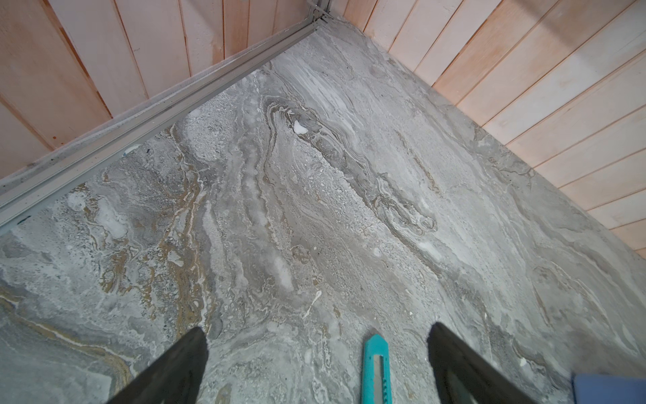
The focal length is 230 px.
is point [552, 364] more distant from the lens than the teal utility knife at [375, 364]
[1] Yes
[2] No
Answer: [1] Yes
How far away does point [493, 93] sit from the point where this was shot?
[1] 45.2 centimeters
[2] 86.6 centimeters
[3] 23.6 centimeters
[4] 165.9 centimeters
Answer: [1] 45.2 centimeters
I need to know which is nearer the camera, point [497, 360] or point [322, 55].
[1] point [322, 55]
[2] point [497, 360]
Answer: [2] point [497, 360]
Estimate how far from the lens point [421, 360] is.
[1] 6.2 centimeters
[2] 23.6 centimeters
[3] 12.1 centimeters
Answer: [2] 23.6 centimeters
Estimate the camera's range to point [214, 328].
[1] 19.1 centimeters
[2] 40.9 centimeters
Answer: [1] 19.1 centimeters
For this image, determine the depth of point [302, 329].
[1] 40.0 centimeters
[2] 11.2 centimeters
[3] 21.1 centimeters
Answer: [3] 21.1 centimeters
distance point [421, 360] and the teal utility knife at [375, 364]
[1] 3.0 centimeters
[2] 5.8 centimeters
Answer: [2] 5.8 centimeters
Between point [322, 55] and point [493, 93], what's the distance?
[1] 102.9 centimeters
[2] 60.1 centimeters
[3] 35.1 centimeters
[4] 20.5 centimeters
Answer: [3] 35.1 centimeters
